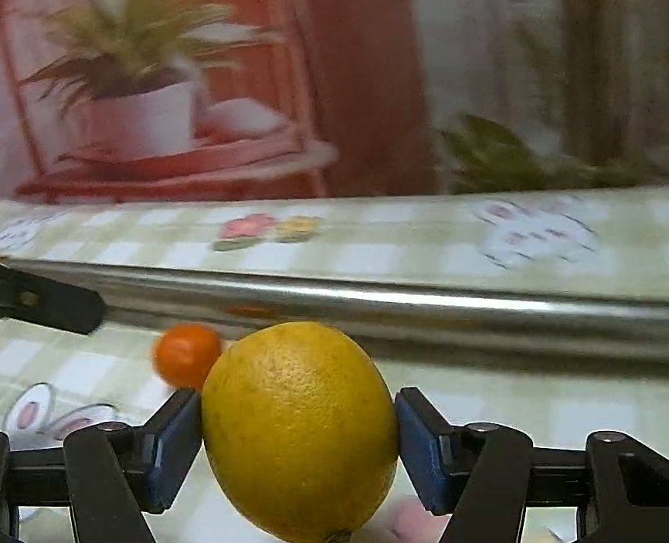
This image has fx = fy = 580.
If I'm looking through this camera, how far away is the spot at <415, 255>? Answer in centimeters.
34.5 centimeters
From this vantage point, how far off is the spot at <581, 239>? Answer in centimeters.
32.4 centimeters
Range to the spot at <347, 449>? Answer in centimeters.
12.2 centimeters
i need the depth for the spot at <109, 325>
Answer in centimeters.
33.8 centimeters
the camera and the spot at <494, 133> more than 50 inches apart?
no
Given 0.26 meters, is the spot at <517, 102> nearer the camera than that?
no
